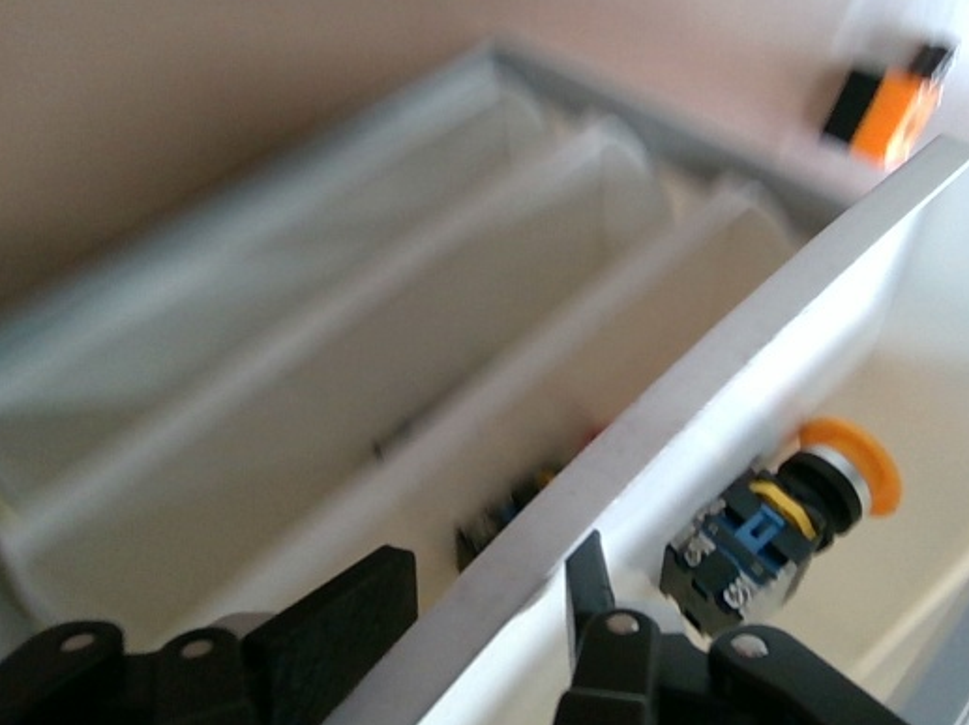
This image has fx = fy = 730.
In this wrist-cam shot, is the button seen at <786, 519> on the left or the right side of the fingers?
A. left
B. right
B
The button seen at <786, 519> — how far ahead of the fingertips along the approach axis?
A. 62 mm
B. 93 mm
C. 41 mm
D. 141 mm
C
